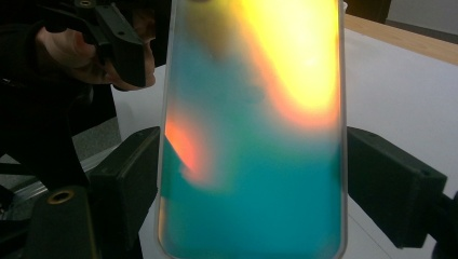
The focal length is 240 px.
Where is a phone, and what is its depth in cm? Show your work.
Location: (253, 169)
Edges: (164, 129), (345, 129)
Size in the image = 345 - 164 = 181 px
True size ~ 6.1 cm
Depth = focal length * true size / size in the image = 240 * 6.1 / 181 = 8.1 cm
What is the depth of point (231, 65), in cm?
8.3
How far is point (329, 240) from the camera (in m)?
0.077
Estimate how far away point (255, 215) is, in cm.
7.9
